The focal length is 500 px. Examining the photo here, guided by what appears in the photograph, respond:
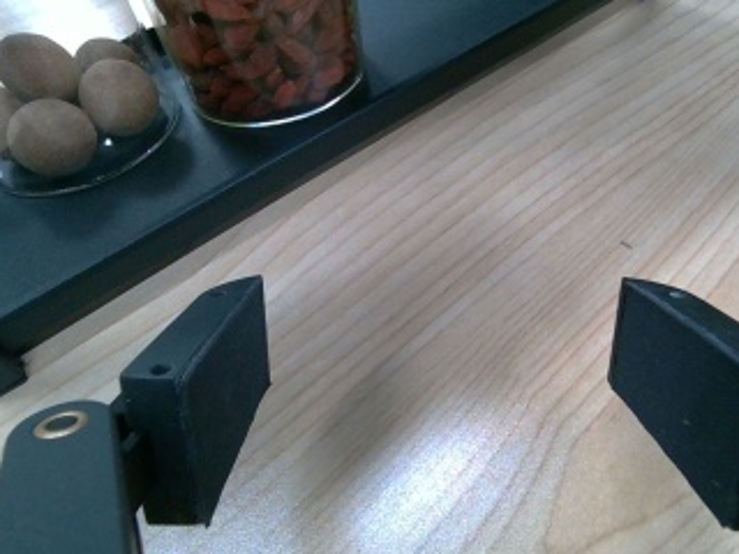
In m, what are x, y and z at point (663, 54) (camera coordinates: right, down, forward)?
(0.119, -0.090, 0.195)

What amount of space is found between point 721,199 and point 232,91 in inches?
6.04

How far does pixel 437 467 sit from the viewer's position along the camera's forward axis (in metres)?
0.11

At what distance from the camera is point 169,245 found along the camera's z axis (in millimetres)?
149

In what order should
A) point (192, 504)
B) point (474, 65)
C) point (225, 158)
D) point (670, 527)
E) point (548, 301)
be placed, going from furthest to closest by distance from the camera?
point (474, 65) > point (225, 158) > point (548, 301) > point (670, 527) > point (192, 504)

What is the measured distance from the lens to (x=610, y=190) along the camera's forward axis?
153 millimetres

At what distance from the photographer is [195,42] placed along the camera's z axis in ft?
0.49

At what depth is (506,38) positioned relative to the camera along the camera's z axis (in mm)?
188

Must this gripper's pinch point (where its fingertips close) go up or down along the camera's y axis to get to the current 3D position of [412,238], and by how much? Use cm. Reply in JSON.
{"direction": "up", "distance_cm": 1.9}

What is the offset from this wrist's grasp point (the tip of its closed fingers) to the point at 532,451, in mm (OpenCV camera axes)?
(21, 31, -4)

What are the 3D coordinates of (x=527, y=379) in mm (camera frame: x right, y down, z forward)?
(38, 25, 119)

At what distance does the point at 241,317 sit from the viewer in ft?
0.26

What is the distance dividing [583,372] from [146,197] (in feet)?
0.44

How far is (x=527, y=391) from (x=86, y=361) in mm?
116

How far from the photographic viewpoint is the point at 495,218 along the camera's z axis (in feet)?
0.50

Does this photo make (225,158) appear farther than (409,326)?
Yes

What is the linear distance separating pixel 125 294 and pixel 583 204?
14.0 centimetres

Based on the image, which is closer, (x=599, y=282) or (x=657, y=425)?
(x=657, y=425)

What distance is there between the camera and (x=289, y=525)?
0.351 feet

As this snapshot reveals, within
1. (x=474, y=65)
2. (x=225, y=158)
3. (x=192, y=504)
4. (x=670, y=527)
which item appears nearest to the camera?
(x=192, y=504)

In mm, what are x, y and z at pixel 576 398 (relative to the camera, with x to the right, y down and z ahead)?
(48, 28, 115)

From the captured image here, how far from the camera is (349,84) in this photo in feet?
0.56

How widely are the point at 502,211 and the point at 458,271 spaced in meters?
0.03

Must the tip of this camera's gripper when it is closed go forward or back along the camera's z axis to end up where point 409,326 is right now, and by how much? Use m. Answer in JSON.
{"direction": "forward", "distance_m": 0.020}

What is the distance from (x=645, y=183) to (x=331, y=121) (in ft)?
0.34

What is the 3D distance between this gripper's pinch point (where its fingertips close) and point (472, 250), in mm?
39

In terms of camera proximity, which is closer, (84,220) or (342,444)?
(342,444)
